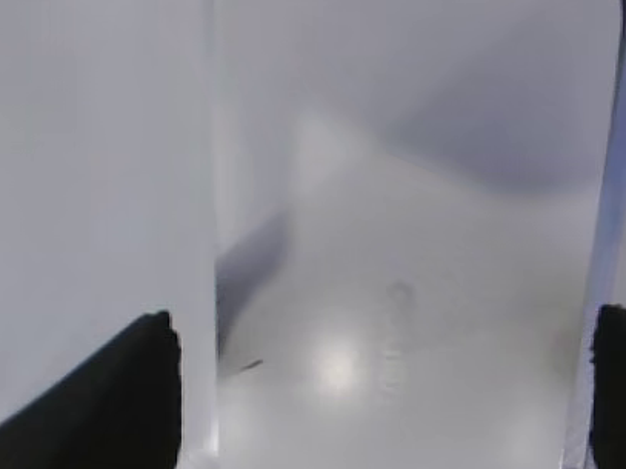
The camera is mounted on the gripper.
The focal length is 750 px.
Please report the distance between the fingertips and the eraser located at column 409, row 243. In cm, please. About 1.9 cm from the eraser located at column 409, row 243.
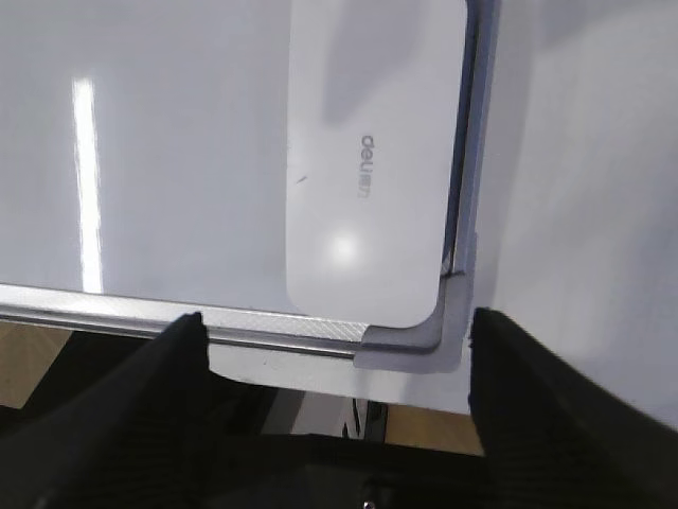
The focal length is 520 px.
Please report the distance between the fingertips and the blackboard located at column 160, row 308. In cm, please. About 16.0 cm from the blackboard located at column 160, row 308.
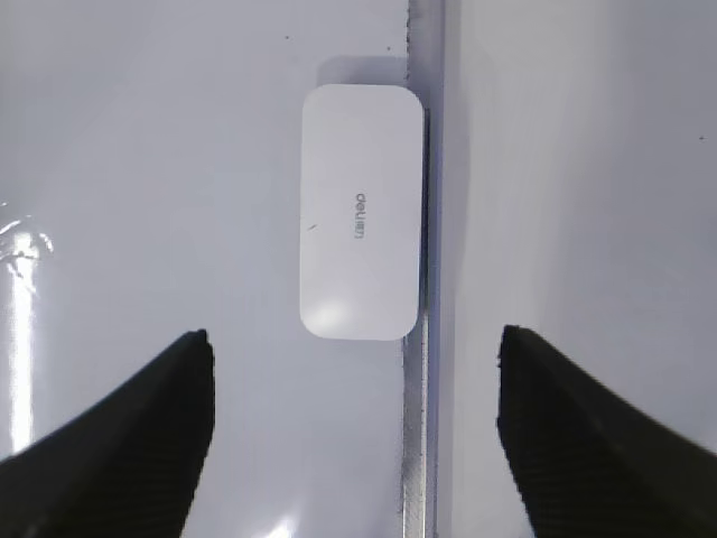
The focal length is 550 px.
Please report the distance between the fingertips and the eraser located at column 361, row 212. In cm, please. About 16.4 cm from the eraser located at column 361, row 212.
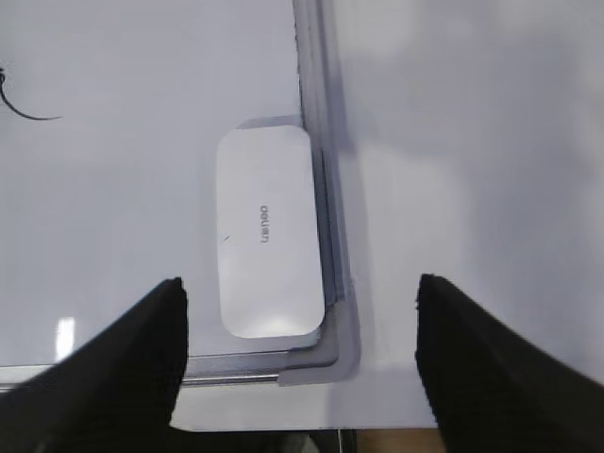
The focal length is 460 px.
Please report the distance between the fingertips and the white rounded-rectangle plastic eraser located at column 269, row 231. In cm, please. About 15.6 cm from the white rounded-rectangle plastic eraser located at column 269, row 231.
